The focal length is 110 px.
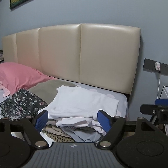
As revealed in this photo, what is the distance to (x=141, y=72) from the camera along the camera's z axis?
848 mm

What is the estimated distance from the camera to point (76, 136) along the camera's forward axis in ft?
1.131

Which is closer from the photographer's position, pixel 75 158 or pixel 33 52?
pixel 75 158

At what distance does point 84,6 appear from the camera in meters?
0.824

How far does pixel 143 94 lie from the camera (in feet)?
2.947

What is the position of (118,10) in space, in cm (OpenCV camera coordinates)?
(30.1, -60.4, 73.2)

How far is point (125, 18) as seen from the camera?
73.7 centimetres

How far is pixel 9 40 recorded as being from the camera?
1274 mm

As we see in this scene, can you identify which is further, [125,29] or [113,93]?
[113,93]

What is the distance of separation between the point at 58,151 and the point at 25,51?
56.48 inches

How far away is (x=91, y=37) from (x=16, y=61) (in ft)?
3.922

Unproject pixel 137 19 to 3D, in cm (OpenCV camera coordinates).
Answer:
(44.4, -51.3, 70.1)

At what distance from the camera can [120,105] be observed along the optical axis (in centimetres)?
69.7

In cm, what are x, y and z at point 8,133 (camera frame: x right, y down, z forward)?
(-5.3, 3.5, 5.9)

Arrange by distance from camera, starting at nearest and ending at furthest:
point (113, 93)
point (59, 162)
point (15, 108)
point (59, 162)
point (15, 108)
point (113, 93)

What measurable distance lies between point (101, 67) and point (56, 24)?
0.656 meters

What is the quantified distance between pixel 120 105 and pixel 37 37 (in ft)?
3.456

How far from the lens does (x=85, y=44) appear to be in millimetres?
864

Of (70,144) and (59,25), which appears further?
(59,25)

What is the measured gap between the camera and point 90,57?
89.3 centimetres

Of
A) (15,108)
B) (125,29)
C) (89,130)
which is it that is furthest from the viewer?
(125,29)

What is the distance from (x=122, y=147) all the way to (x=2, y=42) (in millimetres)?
2067

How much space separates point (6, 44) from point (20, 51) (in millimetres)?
433
